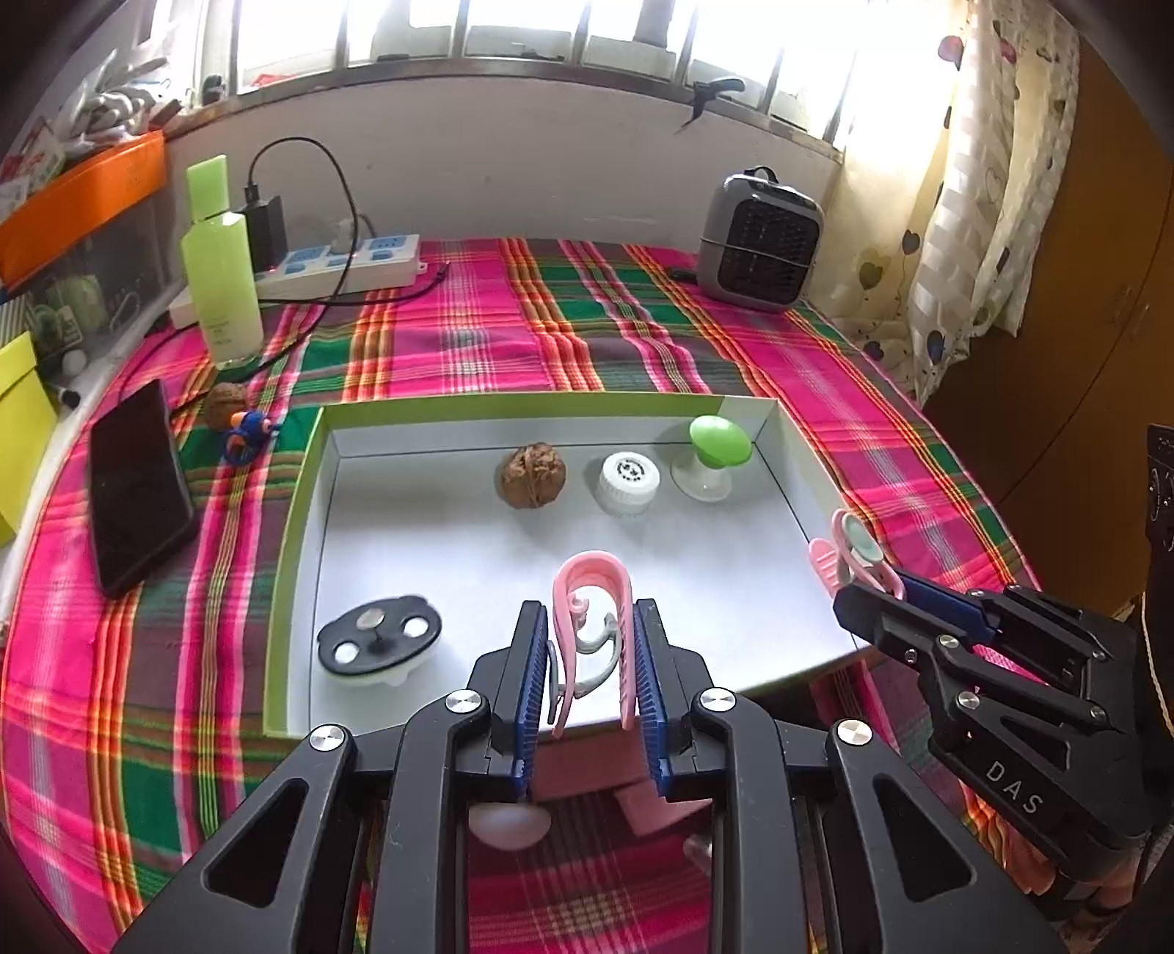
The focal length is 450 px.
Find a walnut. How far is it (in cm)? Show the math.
Position in the image: (532, 478)
Edges: (499, 487), (564, 466)
Size in pixels = √((564 - 499)² + (487 - 466)²) = 68 px
Actual size ≈ 3.0 cm
Distance = focal length · actual size / size in pixels = 450 · 3.0 / 68 = 19.9 cm
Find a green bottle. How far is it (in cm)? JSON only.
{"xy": [230, 326], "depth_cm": 21.9}
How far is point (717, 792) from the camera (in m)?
0.063
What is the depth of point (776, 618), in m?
0.188
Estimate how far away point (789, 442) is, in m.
0.230
